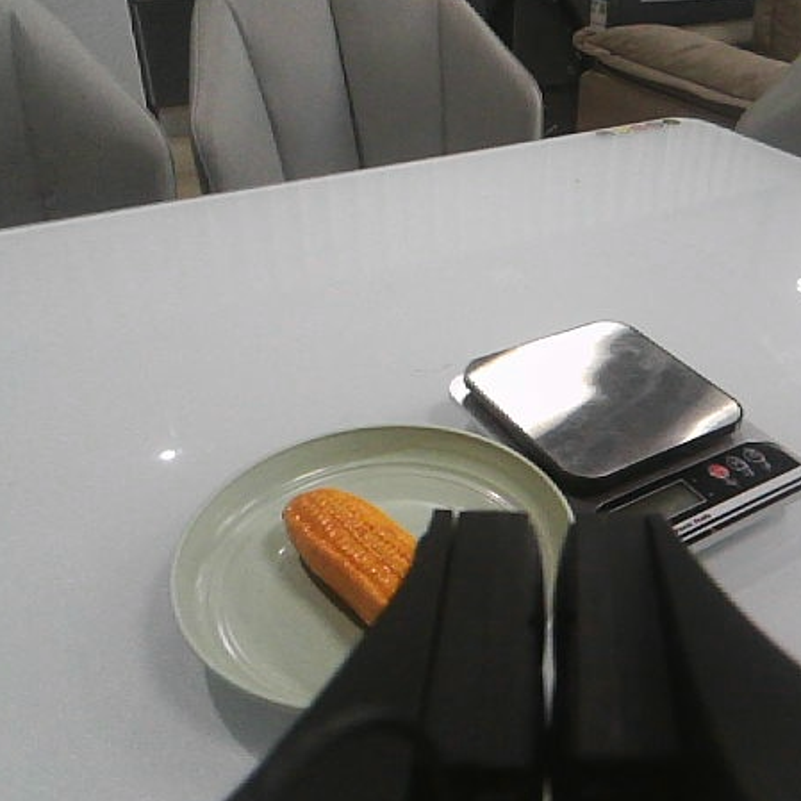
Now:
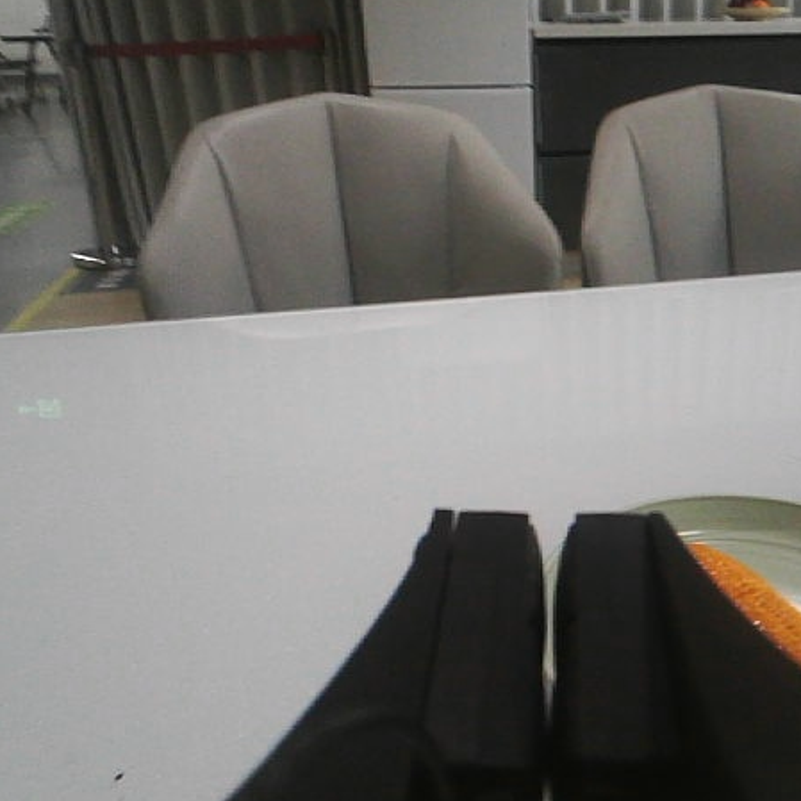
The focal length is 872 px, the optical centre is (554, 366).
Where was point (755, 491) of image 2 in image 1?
[382, 409]
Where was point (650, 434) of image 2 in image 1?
[281, 363]
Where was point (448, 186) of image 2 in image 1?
[16, 77]
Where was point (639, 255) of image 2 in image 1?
[259, 142]
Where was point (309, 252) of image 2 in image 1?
out of view
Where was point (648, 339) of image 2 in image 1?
[273, 254]
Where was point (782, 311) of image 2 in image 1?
[403, 208]
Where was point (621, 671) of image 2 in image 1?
on the gripper
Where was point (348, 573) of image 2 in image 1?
out of view
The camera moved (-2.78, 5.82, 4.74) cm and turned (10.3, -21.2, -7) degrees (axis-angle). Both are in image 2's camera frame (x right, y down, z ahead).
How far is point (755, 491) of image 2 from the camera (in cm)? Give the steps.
Same point in image 1: (382, 409)
Lens distortion: small
With the camera's turn undone = (382, 409) rotated by (-10.3, 21.2, 7) degrees = (694, 568)
Shift in y = 568 − 491 = 77 px
Pixels from centre = 568 − 366 = 202 px
Depth = (focal length × move down − pixels from centre × move ahead) / shift = (872 × 5.82 − 202 × 4.74) / 77 = (5075.04 − 957.48) / 77 = 4117.56 / 77 = 53.5 cm
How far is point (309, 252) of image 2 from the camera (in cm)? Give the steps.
Same point in image 1: out of view, so can't triangulate
Depth ≈ 110.0 cm
